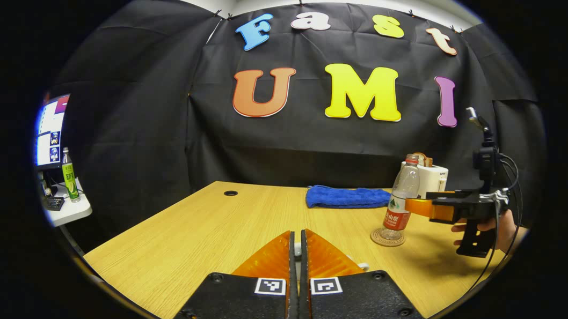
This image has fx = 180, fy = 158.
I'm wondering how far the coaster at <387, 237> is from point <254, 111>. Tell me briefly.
Around 75.2 cm.
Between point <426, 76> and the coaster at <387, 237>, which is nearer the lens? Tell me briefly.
The coaster at <387, 237> is nearer the lens.
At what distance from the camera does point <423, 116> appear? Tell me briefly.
The camera is 57.1 cm from point <423, 116>.
